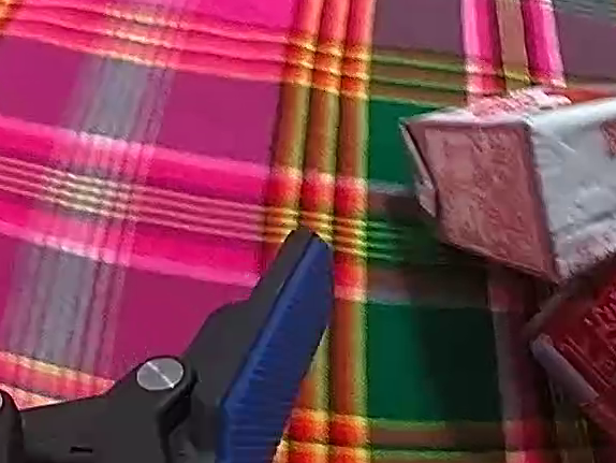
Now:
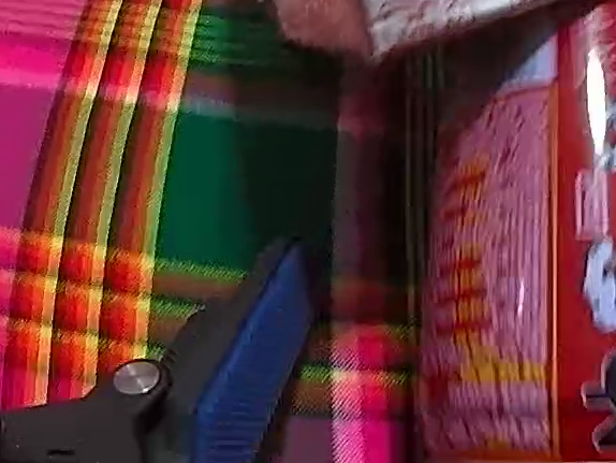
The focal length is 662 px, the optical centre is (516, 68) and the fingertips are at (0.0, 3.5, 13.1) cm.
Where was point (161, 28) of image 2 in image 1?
[337, 232]
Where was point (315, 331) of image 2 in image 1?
[494, 459]
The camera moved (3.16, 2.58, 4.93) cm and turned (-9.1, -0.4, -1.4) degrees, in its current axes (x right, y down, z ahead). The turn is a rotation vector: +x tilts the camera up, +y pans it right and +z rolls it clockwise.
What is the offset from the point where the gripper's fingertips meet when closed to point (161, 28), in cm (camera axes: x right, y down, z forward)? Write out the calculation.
Same point in image 1: (337, 232)
Lens distortion: too large to triangulate
Estimated depth ≈ 13.9 cm
Right of the camera ≈ -8.3 cm
Down from the camera ≈ -1.0 cm
From the fingertips = (right, down, depth) - fingertips = (-8.3, -1.0, 13.9) - (0.0, 3.5, 13.1) = (-8.3, -4.5, 0.8) cm
Is that point where the fingertips would close? no
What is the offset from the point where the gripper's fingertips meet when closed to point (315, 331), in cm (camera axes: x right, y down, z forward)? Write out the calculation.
Same point in image 1: (494, 459)
Lens distortion: too large to triangulate
Estimated depth ≈ 11.5 cm
Right of the camera ≈ -3.8 cm
Down from the camera ≈ 5.0 cm
From the fingertips = (right, down, depth) - fingertips = (-3.8, 5.0, 11.5) - (0.0, 3.5, 13.1) = (-3.8, 1.5, -1.6) cm
Is that point where the fingertips would close? maybe
